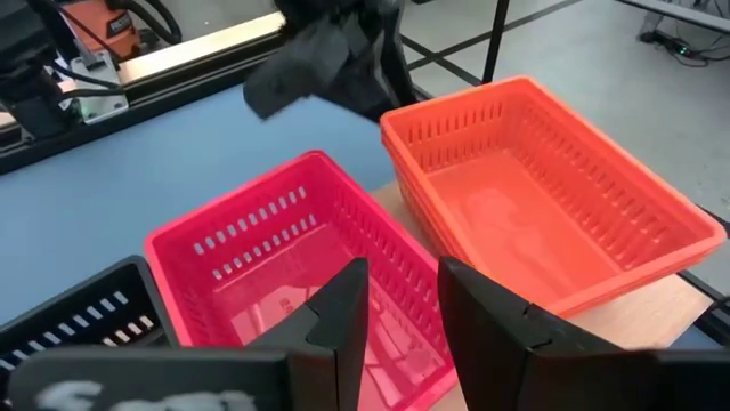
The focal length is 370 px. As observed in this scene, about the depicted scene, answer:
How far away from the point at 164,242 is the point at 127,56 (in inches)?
101.87

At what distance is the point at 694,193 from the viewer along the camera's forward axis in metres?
1.358

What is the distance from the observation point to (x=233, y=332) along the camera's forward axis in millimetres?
228

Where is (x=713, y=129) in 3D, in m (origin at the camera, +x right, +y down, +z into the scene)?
(1.489, -0.337, 1.568)

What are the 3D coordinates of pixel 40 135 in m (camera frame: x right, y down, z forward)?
(-0.371, -0.083, 0.414)

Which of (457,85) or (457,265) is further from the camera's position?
(457,85)

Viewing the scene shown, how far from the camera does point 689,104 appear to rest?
1686mm

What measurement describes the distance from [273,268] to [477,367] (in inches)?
7.72

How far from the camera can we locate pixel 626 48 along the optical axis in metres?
2.045

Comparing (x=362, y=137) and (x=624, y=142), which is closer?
(x=362, y=137)

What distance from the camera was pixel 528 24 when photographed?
233.7 centimetres

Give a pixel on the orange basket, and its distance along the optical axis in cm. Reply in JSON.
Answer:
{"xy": [536, 206], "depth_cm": 25.9}

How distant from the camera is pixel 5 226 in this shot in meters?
0.357

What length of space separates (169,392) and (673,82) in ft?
7.972

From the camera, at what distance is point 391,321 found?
23.2 centimetres

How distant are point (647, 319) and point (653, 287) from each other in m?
0.023

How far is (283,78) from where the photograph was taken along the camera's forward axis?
18.1cm
